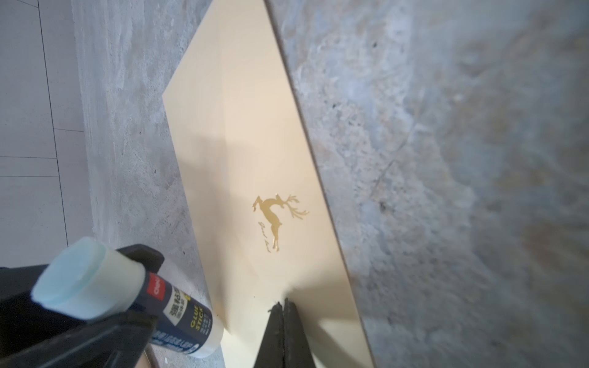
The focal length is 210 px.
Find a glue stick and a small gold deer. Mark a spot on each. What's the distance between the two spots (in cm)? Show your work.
Glue stick: at (93, 284), depth ≈ 7.2 cm
Small gold deer: at (267, 203), depth ≈ 10.1 cm
Gap across the image ≈ 6.4 cm
Depth gap = 10.1 − 7.2 = 2.9 cm
Total distance = √(gap across the image² + depth gap²) = √(6.4² + 2.9²) = 7.0 cm
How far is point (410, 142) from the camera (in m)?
0.06
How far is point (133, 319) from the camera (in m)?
0.08
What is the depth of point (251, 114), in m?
0.10
